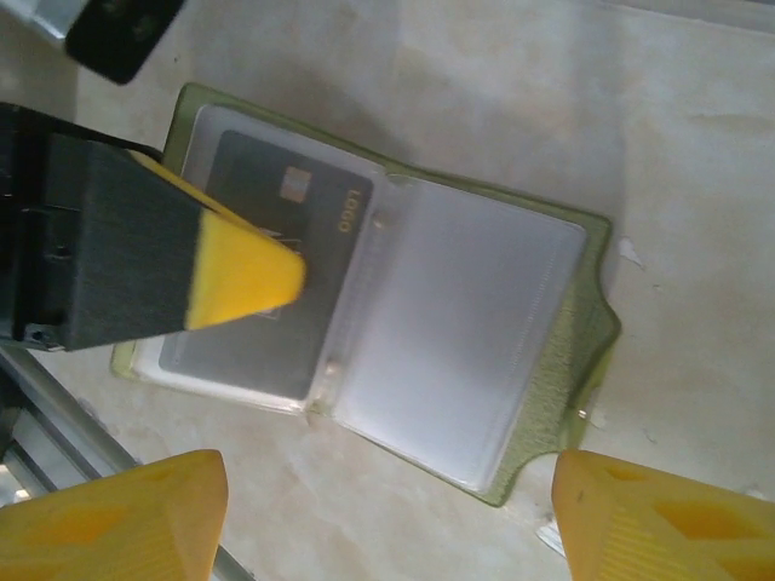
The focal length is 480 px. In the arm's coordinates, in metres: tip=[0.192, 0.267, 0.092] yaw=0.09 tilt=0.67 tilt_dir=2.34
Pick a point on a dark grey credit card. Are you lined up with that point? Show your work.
Dark grey credit card: at (310, 202)
Spot straight below the gripper: (490, 410)
Offset right in the picture ≈ -0.058 m
Offset up in the picture ≈ 0.072 m
Picture right, in the arm's axes = (cos(yaw), sin(yaw)) = (cos(0.09), sin(0.09)) = (0.996, 0.090)
Picture up, in the arm's axes = (-sin(yaw), cos(yaw)) = (-0.090, 0.996)
Move = offset right · picture right + offset up · picture up = -0.058 · (0.996, 0.090) + 0.072 · (-0.090, 0.996) = (-0.064, 0.066) m
Goal = tip + move = (0.192, 0.267) + (-0.064, 0.066) = (0.128, 0.333) m
Distance to move = √((-0.064)² + 0.066²) = 0.092 m
Lined up (within 0.02 m)? 0.092 ≥ 0.02, so no
